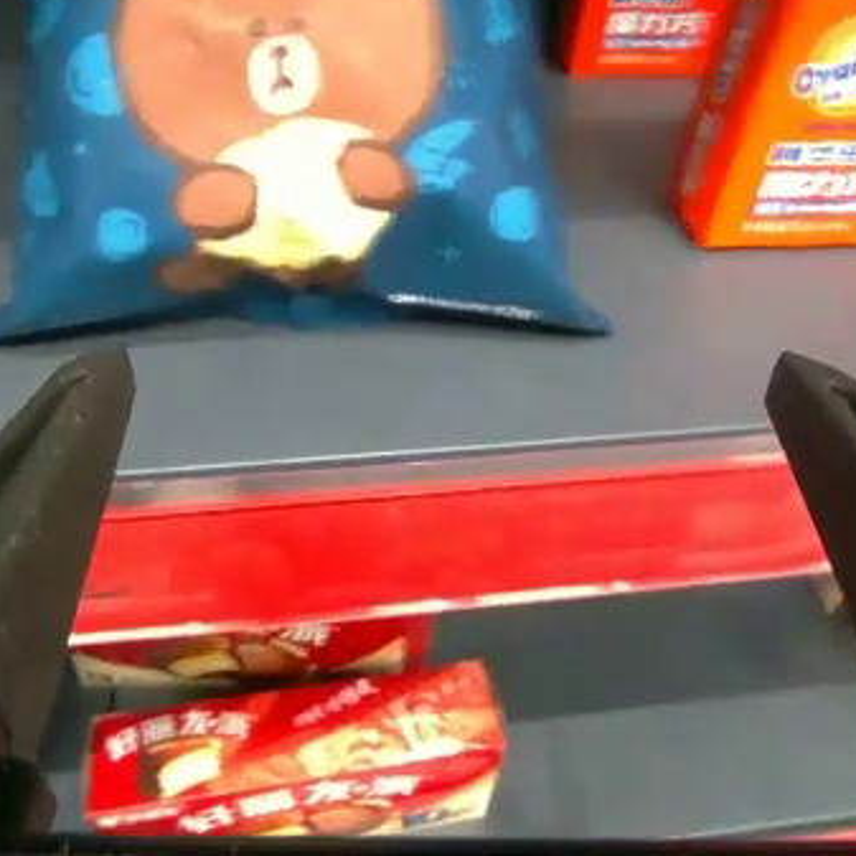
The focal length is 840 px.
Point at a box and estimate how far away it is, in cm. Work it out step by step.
Location: (364, 755)
Edge pixels: (85, 792), (503, 737)
Apparent size = √((503 - 85)² + (792 - 737)²) = 422 px
Physical size ≈ 25.0 cm
Distance from the camera = focal length × physical size / apparent size = 840 × 25.0 / 422 = 49.8 cm
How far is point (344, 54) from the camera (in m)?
0.221
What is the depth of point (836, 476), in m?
0.103
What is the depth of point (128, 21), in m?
0.216
